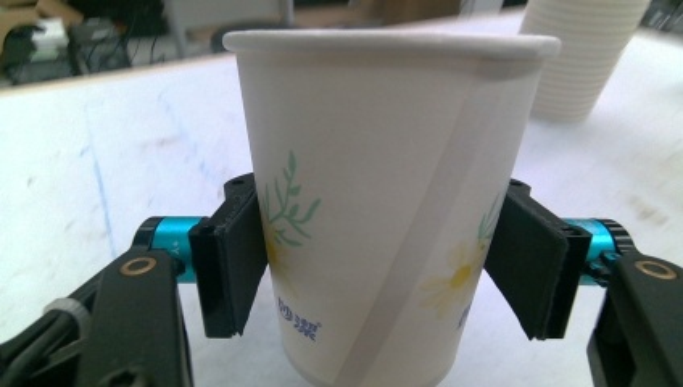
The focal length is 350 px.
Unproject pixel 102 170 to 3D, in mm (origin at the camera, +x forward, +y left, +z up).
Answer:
(205, 141, 14)

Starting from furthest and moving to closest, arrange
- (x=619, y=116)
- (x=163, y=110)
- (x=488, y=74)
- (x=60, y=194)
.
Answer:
(x=619, y=116), (x=163, y=110), (x=60, y=194), (x=488, y=74)

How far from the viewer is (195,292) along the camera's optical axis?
0.15 meters

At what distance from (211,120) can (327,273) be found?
214 millimetres

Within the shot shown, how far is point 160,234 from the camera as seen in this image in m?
0.08

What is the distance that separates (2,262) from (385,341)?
174mm

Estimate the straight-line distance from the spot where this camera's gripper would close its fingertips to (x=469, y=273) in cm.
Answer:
4.2

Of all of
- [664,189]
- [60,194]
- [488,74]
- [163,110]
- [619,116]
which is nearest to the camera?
[488,74]

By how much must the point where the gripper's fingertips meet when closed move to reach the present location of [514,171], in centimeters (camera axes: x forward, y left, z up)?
(10.5, -9.9, 2.1)

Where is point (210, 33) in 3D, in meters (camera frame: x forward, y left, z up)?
(1.713, 0.648, 0.789)

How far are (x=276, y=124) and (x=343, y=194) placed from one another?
18 mm

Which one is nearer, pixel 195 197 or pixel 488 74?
pixel 488 74

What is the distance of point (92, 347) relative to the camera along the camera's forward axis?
0.05 metres

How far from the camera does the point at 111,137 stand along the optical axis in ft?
0.76

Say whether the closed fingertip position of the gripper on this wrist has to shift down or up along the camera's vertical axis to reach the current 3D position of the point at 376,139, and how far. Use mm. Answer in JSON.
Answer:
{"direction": "up", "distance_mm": 17}

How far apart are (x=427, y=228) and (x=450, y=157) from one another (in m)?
0.01

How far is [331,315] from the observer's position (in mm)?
79

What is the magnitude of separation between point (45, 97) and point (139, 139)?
111 millimetres

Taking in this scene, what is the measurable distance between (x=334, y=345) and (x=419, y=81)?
0.06 m

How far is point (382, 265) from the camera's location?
0.231 feet

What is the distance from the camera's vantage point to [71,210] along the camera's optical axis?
17.8cm

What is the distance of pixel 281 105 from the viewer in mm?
63

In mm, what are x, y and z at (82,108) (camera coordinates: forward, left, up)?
(260, 194, 63)

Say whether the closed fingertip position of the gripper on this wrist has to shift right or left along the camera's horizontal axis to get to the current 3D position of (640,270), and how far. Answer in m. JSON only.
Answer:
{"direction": "right", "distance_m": 0.045}

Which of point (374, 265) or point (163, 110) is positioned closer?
point (374, 265)

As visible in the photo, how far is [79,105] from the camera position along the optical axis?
0.867ft

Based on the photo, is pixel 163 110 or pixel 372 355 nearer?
pixel 372 355
